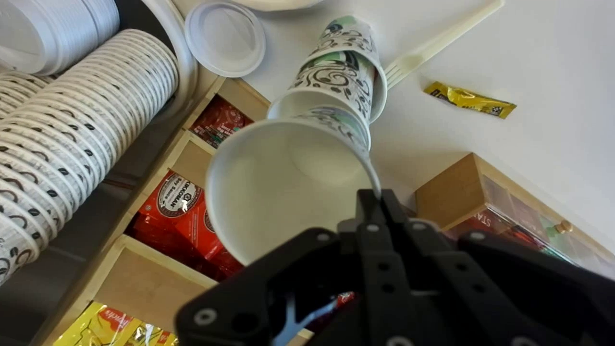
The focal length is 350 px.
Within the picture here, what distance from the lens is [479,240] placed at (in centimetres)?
11.8

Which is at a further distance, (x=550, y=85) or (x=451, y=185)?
(x=451, y=185)

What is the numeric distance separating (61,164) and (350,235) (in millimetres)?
266

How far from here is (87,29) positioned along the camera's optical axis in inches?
14.26

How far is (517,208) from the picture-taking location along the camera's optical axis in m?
0.483

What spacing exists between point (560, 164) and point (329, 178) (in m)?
0.421

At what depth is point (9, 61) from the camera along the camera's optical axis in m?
0.346

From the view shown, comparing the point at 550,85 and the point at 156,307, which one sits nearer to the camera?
the point at 156,307

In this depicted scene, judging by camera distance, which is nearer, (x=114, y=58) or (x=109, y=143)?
(x=109, y=143)

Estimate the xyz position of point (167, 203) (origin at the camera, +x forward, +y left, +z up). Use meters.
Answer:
(0.354, 0.143, -0.029)

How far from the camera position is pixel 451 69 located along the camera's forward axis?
1.345 feet

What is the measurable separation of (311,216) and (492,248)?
0.372 feet

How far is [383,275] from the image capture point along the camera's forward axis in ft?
0.308

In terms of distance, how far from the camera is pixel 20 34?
0.325 metres

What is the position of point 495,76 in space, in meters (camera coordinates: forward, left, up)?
(0.407, -0.214, 0.114)

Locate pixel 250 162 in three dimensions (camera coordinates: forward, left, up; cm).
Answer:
(19.8, 3.4, 0.7)

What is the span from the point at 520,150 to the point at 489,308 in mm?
468

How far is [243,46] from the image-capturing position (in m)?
0.420

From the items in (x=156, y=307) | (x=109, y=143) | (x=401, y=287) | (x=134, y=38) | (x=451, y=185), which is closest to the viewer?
(x=401, y=287)

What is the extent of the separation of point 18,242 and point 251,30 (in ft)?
0.978

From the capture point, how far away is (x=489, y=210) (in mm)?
436

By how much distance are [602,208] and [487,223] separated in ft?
0.721

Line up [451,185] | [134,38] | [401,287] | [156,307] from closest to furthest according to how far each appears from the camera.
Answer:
[401,287], [156,307], [134,38], [451,185]
